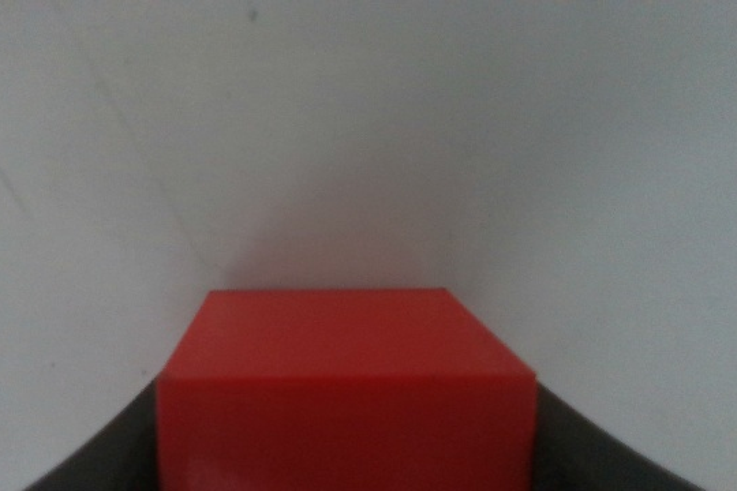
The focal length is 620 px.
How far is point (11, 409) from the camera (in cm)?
14.0
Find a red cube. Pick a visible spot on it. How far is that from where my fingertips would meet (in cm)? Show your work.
Where the fingertips would meet: pixel (334, 406), depth ~ 11.9 cm
Red cube: pixel (336, 389), depth ~ 9.2 cm
Ahead = object depth - fingertip depth = 9.2 - 11.9 = -2.7 cm
Right of the fingertips ~ -0.1 cm
Down from the fingertips ~ -1.0 cm
Total distance = sqrt(ahead**2 + right**2 + down**2) = sqrt((-2.7)**2 + (-0.1)**2 + (-1.0)**2) = 2.9 cm
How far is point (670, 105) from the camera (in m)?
0.144
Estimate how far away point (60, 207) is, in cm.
13.1
